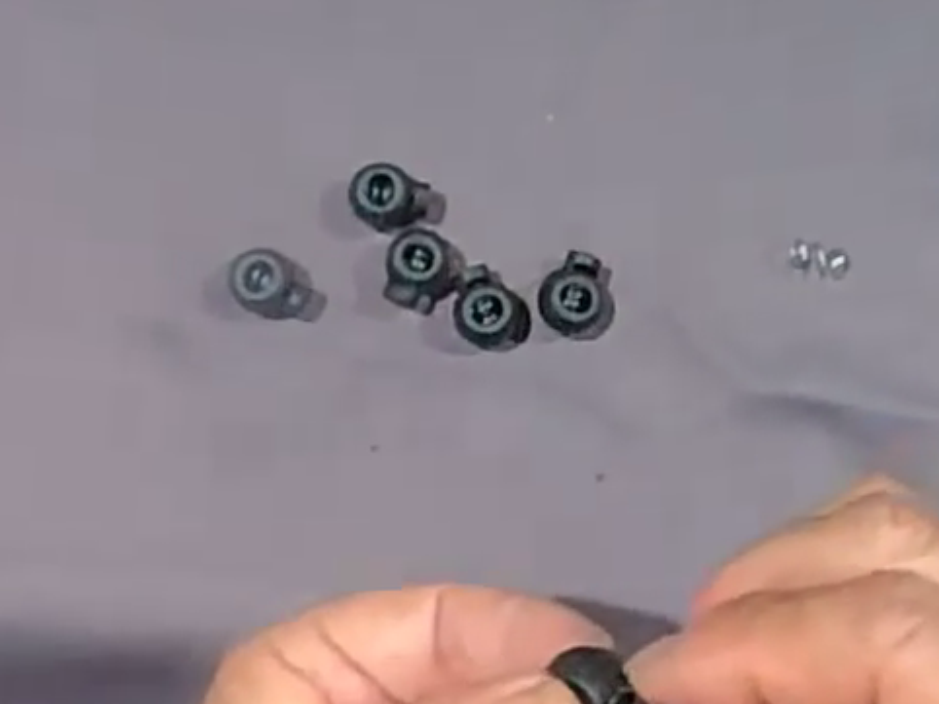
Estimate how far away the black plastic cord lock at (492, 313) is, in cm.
30.6
